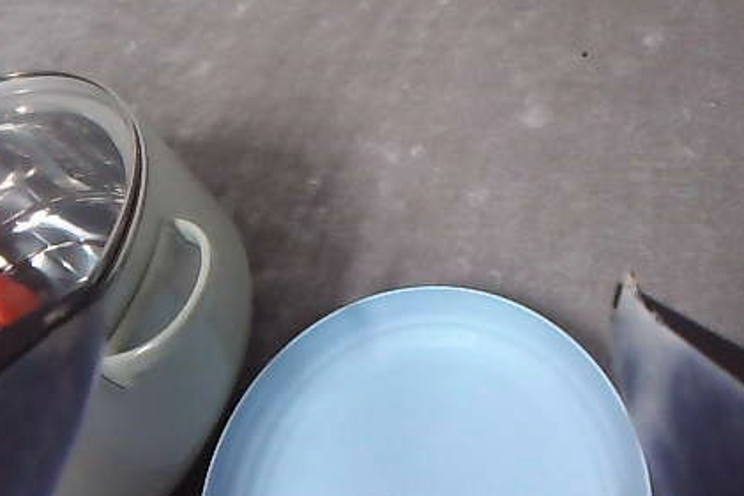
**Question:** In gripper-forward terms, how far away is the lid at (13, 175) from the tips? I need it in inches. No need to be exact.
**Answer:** 12

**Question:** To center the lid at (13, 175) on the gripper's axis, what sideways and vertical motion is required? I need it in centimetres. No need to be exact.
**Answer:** left 20, then down 11

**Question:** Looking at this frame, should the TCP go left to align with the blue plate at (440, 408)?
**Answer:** no

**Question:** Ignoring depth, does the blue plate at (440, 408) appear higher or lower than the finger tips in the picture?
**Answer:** lower

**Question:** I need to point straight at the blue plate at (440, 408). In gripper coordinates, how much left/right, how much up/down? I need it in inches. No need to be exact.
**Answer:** right 2, then down 7

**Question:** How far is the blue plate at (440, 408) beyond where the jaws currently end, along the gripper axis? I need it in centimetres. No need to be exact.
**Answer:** 20

